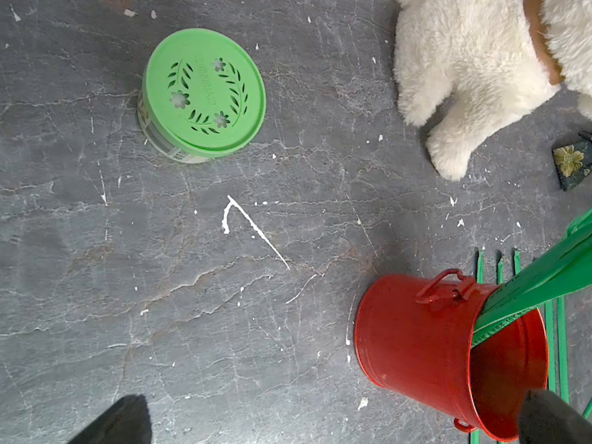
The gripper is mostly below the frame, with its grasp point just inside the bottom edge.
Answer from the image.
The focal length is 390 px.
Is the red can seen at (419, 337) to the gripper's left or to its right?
Right for the red can seen at (419, 337).

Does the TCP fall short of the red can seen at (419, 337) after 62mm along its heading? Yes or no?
yes

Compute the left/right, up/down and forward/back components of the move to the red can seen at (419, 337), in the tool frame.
Go 57mm right, 111mm down and 136mm forward.

